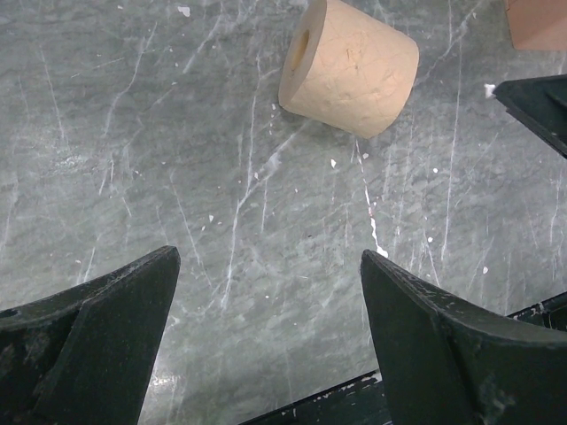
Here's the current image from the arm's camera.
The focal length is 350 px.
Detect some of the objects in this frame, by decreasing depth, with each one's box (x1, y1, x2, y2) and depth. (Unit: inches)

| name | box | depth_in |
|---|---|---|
| black plastic part | [242, 373, 392, 425] | 15.6 |
| beige paper roll | [278, 0, 419, 138] | 12.5 |
| black plastic part | [493, 74, 567, 158] | 10.6 |

